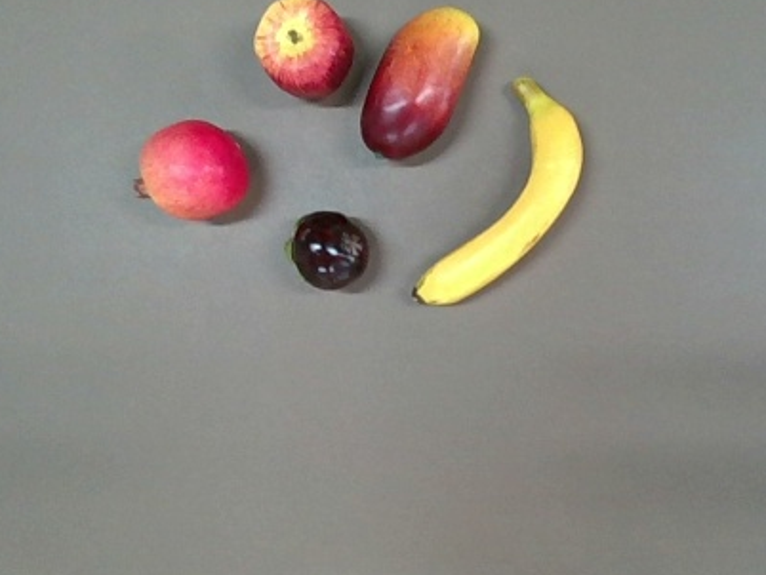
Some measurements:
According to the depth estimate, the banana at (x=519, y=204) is 56.0 cm from the camera.
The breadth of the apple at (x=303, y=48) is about 7.3 cm.
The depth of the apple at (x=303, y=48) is 52.9 cm.
